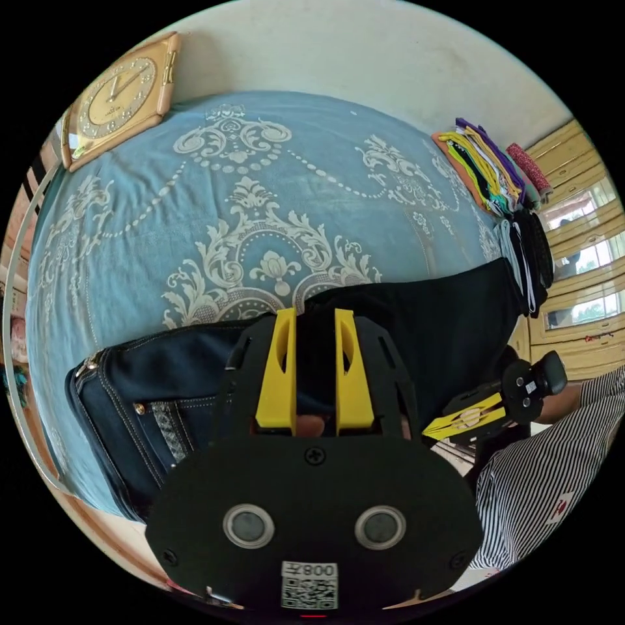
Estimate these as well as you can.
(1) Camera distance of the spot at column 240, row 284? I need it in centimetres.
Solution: Somewhere near 24.6 centimetres.
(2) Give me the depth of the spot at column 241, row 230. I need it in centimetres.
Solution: I'd say 25.6 centimetres.
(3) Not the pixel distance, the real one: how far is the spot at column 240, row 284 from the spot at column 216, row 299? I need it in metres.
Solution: I get 0.041 metres.
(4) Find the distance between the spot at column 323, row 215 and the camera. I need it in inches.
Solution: Looks like 11.9 inches.
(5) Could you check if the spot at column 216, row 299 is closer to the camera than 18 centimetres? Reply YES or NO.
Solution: NO
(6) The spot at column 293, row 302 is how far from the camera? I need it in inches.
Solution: I'd say 10.4 inches.
